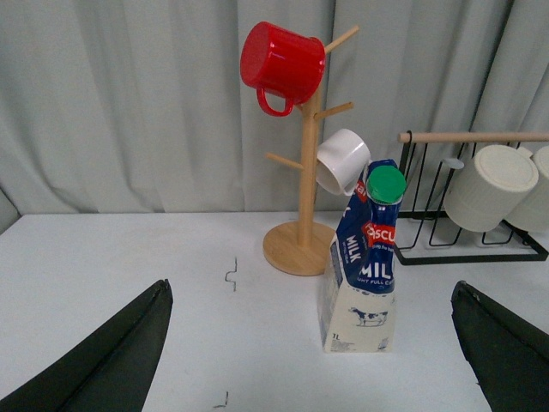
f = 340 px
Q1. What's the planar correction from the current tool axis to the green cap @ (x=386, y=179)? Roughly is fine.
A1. Go 8 cm right and 5 cm down.

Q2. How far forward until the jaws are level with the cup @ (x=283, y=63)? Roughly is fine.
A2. 29 cm or so.

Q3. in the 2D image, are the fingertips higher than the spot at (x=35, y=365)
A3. Yes.

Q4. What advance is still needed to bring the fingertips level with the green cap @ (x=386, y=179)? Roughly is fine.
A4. Approximately 17 cm.

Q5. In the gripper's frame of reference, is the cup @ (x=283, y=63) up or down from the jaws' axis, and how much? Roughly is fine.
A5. Move the gripper 3 cm up.

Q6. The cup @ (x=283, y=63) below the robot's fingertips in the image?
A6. No.

